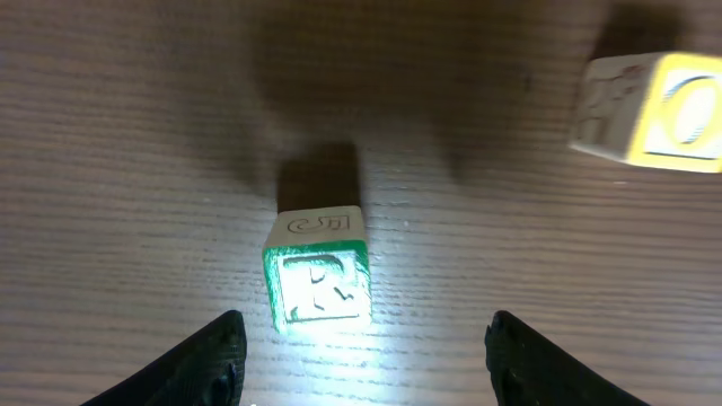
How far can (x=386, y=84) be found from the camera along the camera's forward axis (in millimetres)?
120

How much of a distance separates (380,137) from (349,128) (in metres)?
0.011

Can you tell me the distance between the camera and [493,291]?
0.482 ft

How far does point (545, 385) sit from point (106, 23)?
5.75 inches

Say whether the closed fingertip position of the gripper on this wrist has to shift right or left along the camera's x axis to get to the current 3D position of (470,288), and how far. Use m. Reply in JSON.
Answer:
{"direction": "right", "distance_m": 0.044}

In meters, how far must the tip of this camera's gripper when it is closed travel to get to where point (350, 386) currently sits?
0.077

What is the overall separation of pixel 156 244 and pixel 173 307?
1.05 inches

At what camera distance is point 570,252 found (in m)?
0.144

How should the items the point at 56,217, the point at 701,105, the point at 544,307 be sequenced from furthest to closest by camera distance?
1. the point at 544,307
2. the point at 56,217
3. the point at 701,105

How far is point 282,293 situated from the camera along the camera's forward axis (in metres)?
0.106

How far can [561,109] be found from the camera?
0.414 feet

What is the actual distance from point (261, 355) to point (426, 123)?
0.369ft

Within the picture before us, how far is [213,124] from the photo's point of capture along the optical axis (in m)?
0.120

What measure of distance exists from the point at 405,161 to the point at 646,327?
0.433 ft

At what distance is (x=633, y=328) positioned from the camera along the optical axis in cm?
15.8

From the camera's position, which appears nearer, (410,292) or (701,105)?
(701,105)

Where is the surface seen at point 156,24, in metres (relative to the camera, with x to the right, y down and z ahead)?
(-0.063, -0.054, 0.110)

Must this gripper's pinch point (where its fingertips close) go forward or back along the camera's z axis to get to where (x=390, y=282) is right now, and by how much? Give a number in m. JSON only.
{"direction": "forward", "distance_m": 0.047}

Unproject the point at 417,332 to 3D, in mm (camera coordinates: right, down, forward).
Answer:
(22, 53, 151)

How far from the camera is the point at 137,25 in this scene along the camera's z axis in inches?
4.32

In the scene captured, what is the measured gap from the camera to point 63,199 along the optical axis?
0.124 metres

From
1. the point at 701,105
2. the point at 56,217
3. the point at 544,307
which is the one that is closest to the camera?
the point at 701,105

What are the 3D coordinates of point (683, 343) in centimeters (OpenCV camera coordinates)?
(14.2, 6.3, 16.2)

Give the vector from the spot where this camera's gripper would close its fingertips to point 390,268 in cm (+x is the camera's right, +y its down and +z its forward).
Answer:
(1.1, -0.9, 4.6)

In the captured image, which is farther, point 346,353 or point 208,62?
point 346,353

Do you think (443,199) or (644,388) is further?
(644,388)

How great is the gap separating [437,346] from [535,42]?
0.396 feet
